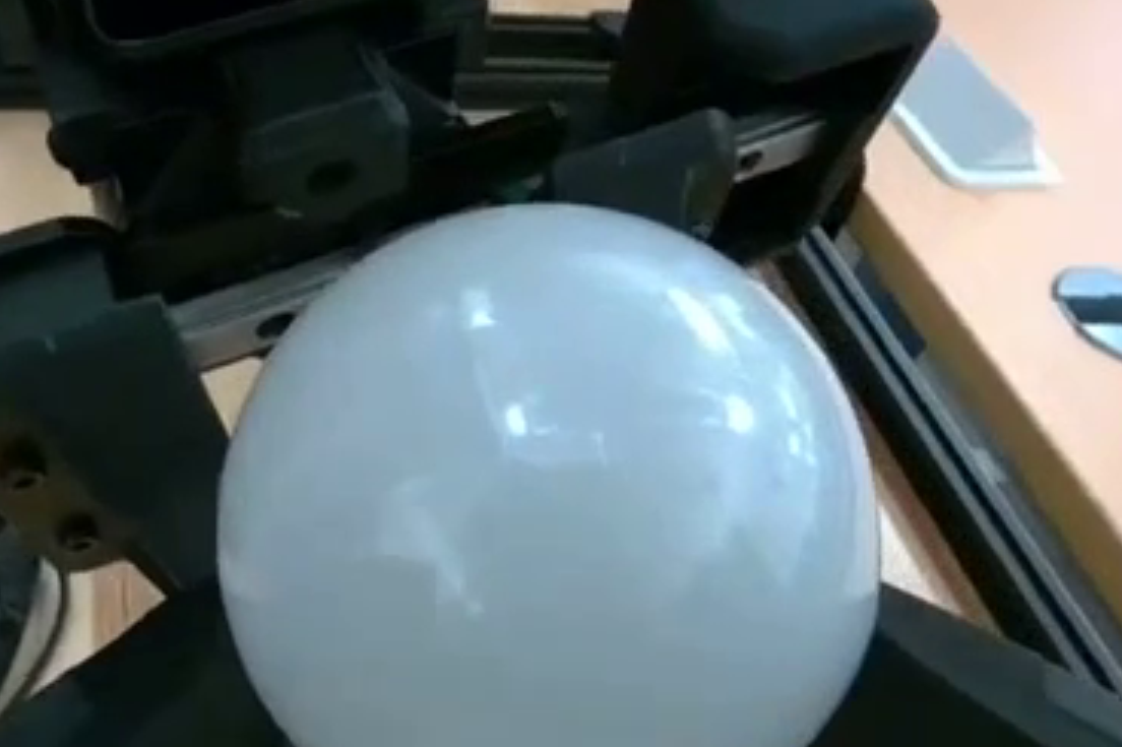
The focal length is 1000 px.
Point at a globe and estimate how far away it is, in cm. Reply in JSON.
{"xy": [550, 525], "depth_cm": 7.1}
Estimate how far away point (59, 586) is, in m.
0.33
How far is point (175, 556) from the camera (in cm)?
12.0
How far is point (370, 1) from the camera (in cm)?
12.8
